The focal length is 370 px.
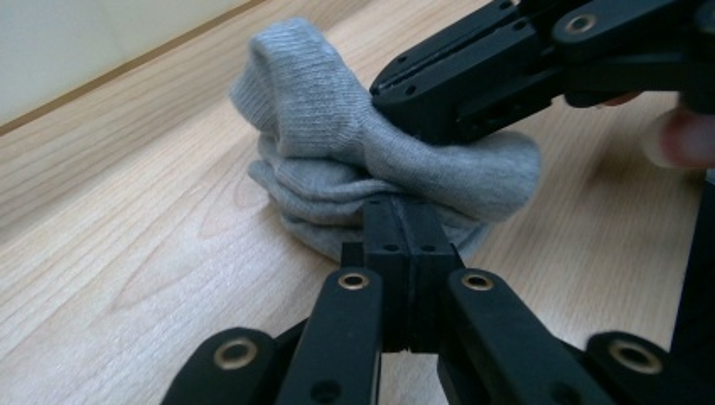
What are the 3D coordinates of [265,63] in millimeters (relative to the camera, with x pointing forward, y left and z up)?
(82, 21, 32)

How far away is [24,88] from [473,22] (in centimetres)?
15.0

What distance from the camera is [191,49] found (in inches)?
6.61

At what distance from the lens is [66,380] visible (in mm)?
93

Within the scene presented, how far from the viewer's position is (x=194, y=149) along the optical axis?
0.137 m

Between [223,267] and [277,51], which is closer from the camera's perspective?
[277,51]

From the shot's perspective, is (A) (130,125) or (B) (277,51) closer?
(B) (277,51)

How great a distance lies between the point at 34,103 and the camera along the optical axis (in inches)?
5.25

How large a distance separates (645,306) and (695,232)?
4.6 centimetres

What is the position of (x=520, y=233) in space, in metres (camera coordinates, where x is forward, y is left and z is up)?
(0.132, -0.059, -0.011)

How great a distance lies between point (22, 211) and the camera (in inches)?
4.61

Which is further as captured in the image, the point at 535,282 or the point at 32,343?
the point at 535,282

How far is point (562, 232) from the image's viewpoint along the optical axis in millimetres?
134

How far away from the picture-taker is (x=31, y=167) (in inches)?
4.96

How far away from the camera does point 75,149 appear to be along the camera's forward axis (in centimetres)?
13.2

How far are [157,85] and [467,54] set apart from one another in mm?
131

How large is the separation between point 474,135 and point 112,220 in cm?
11.5

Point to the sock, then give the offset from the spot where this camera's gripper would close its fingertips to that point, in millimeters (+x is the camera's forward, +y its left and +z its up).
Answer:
(316,102), offset (-30, 19, 30)
